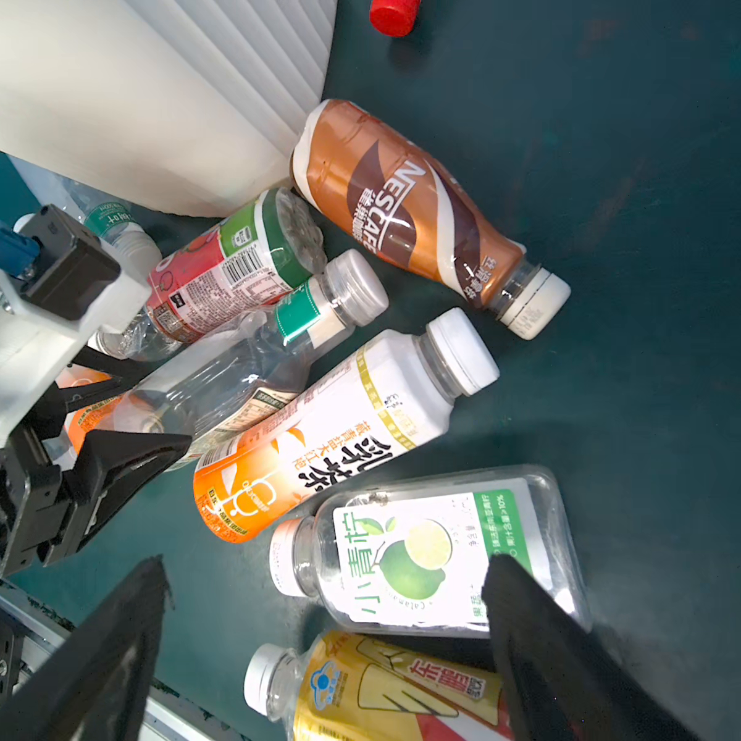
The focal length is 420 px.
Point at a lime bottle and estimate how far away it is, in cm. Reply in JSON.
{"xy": [422, 551], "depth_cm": 20.3}
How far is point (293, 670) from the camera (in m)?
0.231
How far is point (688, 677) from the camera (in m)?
0.184
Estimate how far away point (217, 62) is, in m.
0.209
